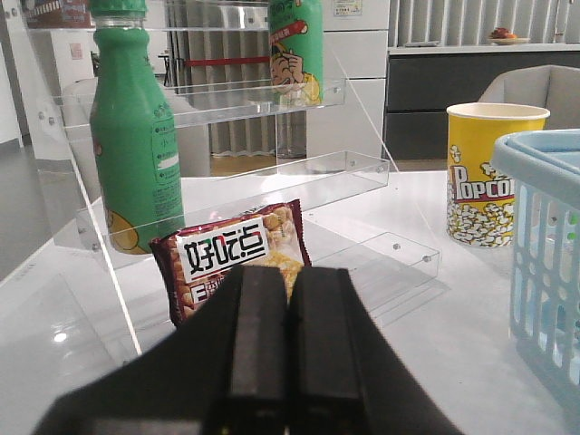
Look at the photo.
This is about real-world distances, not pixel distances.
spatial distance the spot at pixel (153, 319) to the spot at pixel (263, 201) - 174 millimetres
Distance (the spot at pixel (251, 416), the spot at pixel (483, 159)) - 547 millimetres
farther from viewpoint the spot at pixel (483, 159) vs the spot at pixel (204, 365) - the spot at pixel (483, 159)
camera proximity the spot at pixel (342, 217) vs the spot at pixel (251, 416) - the spot at pixel (251, 416)
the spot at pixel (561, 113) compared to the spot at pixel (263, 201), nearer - the spot at pixel (263, 201)
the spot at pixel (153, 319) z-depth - 464 millimetres
